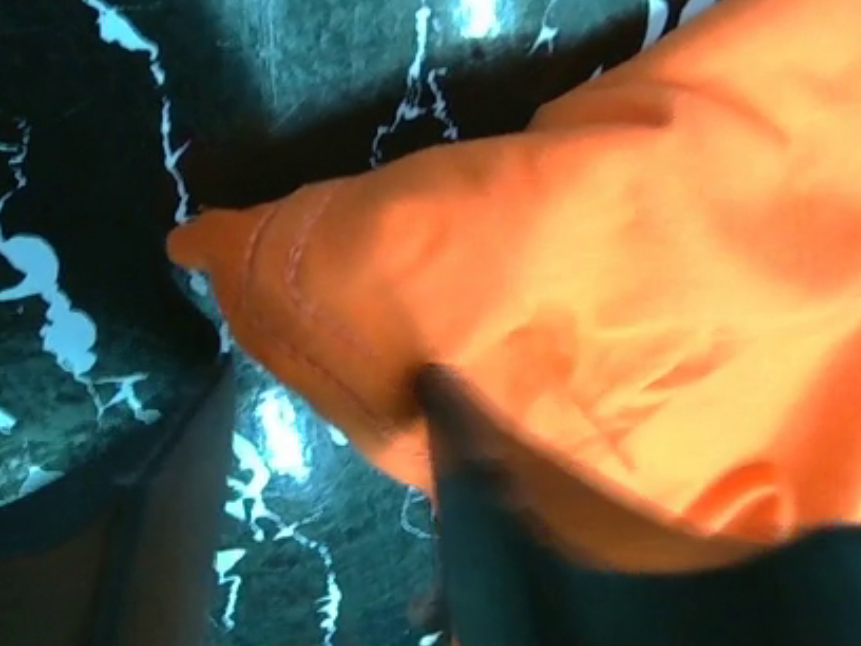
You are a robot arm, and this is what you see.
Measured at the fingertips, my distance to the orange cloth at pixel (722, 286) is 8.9cm.
